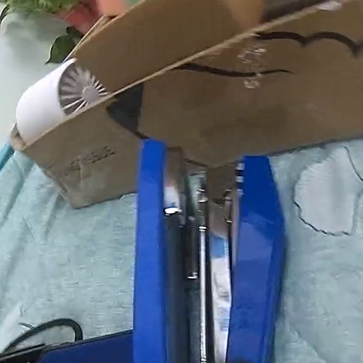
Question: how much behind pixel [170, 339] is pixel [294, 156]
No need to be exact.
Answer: 7 cm

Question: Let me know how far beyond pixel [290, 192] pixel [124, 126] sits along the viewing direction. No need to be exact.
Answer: 4 cm

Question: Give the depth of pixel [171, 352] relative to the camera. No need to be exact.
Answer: 12 cm

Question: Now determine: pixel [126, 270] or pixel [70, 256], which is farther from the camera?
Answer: pixel [70, 256]

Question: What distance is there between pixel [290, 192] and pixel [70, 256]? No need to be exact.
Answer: 17 cm

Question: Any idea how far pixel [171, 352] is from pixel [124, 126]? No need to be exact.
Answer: 13 cm

